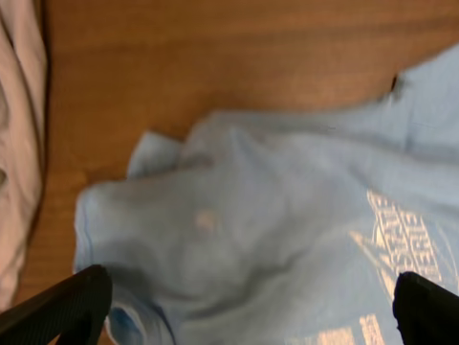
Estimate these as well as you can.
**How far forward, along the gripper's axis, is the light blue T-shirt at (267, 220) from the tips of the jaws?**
about 117 millimeters

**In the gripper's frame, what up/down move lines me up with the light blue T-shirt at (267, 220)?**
down by 58 millimeters

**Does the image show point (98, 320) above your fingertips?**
nope

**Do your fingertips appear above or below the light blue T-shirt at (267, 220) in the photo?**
below

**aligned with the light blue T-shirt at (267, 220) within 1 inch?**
nope

